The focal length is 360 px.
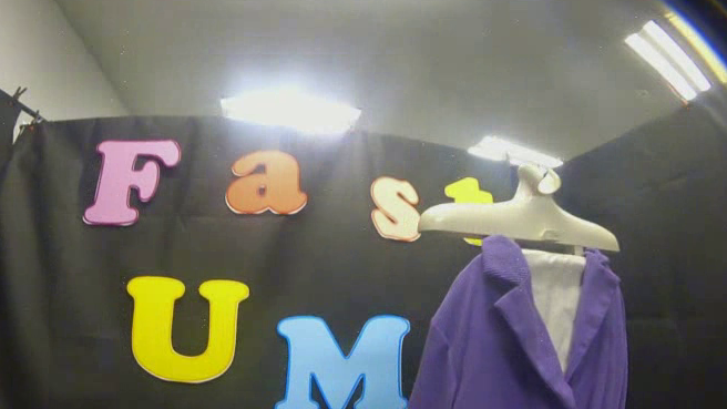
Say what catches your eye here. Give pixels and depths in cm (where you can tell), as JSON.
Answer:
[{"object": "coat", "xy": [514, 377], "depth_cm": 37.0}, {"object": "pale hanger", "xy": [521, 220]}]

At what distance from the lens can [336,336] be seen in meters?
0.895

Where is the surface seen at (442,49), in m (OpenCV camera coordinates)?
(0.623, -1.243, 2.271)

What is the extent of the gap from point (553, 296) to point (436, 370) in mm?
213

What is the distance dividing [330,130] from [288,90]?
1.706 metres

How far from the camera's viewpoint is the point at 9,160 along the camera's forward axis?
71.2cm

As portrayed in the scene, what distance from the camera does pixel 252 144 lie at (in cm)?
113.9

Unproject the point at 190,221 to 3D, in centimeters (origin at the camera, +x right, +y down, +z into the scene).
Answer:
(-47.9, 4.0, 93.4)

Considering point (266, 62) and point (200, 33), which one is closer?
point (200, 33)

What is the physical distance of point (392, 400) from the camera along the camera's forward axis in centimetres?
83.4

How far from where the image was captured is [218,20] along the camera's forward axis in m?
1.844

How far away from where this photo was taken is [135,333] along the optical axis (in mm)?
714

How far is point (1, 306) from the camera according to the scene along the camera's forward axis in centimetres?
53.8

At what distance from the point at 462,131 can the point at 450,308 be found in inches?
128.22

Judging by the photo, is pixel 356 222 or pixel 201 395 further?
pixel 356 222

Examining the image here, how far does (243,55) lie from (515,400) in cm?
256.3

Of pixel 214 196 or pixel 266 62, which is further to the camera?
pixel 266 62

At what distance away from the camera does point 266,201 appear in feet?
3.437
